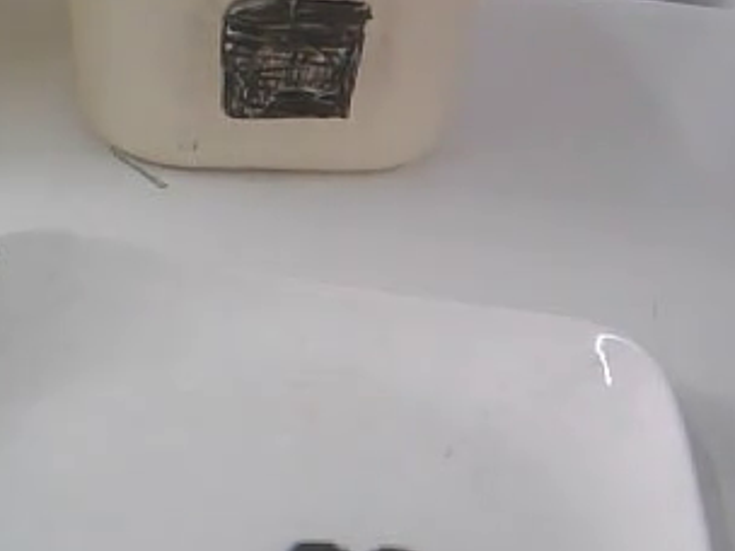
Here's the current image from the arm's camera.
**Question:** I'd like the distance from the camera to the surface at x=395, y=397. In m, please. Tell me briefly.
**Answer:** It's about 0.386 m away.

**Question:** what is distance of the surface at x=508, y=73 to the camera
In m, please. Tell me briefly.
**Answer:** Maybe 0.628 m.

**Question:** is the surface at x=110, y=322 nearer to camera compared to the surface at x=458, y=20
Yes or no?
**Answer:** yes

